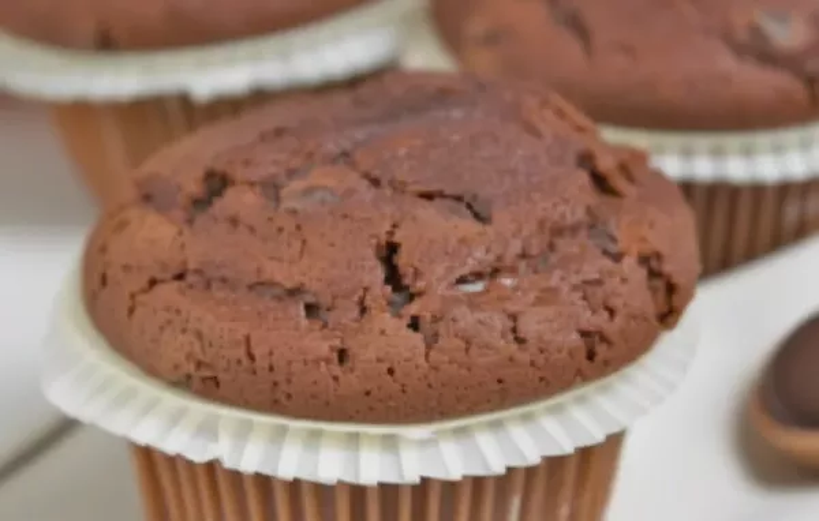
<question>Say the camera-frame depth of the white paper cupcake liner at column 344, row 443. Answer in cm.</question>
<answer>Approx. 23.1 centimeters</answer>
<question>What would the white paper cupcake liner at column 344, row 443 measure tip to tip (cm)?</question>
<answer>Approx. 6.9 centimeters</answer>
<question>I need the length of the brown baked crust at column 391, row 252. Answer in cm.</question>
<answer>Approx. 7.1 centimeters</answer>
